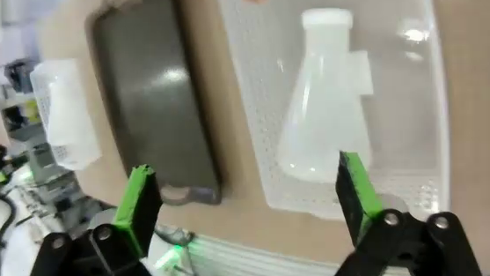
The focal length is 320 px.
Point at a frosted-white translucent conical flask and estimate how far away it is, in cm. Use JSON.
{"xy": [324, 121], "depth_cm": 31.6}
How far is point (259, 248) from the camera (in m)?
0.531
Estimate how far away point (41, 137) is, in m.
2.321
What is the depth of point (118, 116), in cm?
64.9
